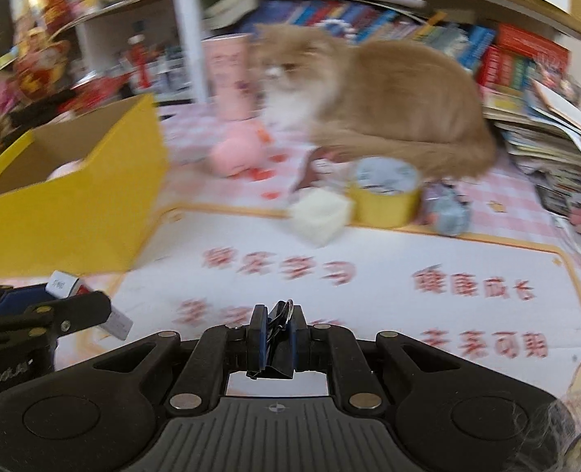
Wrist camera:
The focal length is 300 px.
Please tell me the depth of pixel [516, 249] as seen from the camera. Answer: 28.0 centimetres
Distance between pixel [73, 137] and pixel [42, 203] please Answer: 22.8 centimetres
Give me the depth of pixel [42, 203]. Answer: 20.0 centimetres
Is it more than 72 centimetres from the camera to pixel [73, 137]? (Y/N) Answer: N
